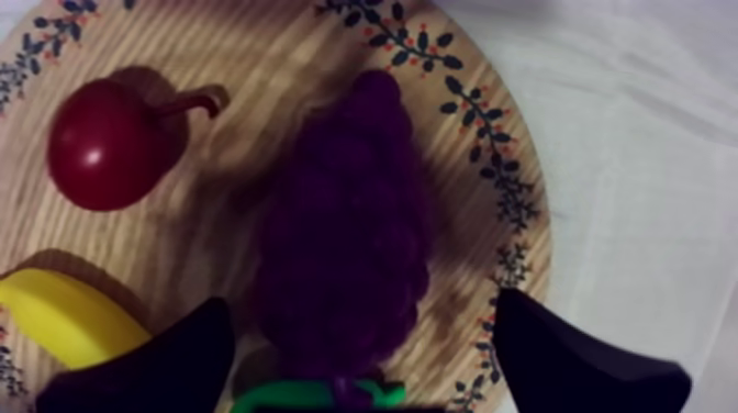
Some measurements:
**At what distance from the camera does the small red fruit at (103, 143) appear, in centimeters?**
Close to 11.4 cm.

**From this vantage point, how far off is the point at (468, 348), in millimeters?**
Approximately 200 mm.

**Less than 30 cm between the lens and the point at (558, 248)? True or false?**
True

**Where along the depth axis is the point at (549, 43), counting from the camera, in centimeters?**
Around 17.6 cm.

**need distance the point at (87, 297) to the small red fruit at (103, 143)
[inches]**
Around 2.9 in.

